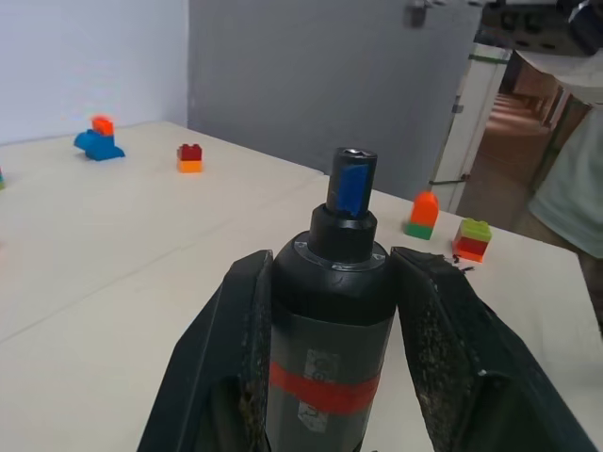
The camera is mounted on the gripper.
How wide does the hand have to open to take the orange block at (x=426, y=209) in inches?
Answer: About 1.2 inches
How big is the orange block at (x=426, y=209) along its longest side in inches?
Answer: About 1.7 inches
